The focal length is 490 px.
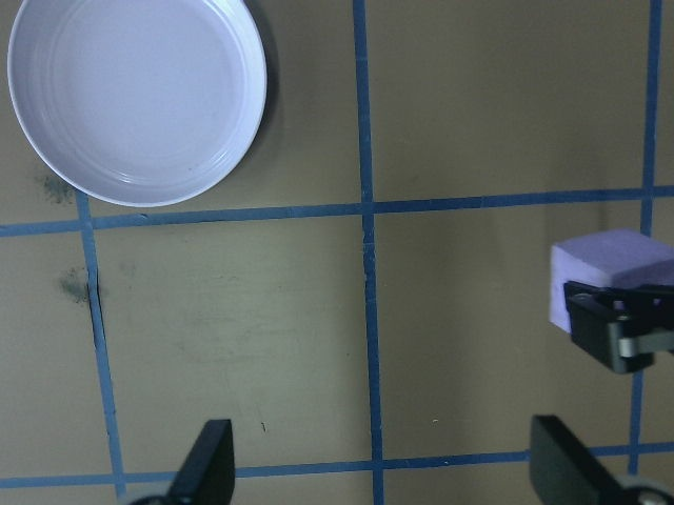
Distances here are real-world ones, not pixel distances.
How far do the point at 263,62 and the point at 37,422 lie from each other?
38.0 cm

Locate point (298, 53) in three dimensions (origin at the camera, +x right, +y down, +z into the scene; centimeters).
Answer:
(-3.6, -16.0, 39.6)

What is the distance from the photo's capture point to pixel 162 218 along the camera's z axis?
0.416 metres

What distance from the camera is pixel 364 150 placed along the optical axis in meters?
0.409

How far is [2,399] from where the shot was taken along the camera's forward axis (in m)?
0.440

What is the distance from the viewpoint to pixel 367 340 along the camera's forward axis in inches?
17.11

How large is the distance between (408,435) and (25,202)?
1.291 ft

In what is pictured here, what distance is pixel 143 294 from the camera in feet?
1.397

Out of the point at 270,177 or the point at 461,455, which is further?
the point at 461,455

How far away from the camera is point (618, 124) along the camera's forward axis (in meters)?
0.408

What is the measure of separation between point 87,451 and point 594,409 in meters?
0.469

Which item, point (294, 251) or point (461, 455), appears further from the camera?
point (461, 455)

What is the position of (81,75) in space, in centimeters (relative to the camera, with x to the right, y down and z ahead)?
(-21.1, -14.1, 39.2)

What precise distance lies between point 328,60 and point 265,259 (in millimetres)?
174

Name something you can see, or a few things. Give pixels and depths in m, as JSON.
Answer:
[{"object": "carried block", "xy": [611, 276], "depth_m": 0.304}, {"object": "lavender plate", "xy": [138, 97], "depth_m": 0.397}]

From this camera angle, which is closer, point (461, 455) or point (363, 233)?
point (363, 233)

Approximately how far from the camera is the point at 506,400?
0.445 metres

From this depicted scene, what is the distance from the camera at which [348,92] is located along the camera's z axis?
15.81 inches
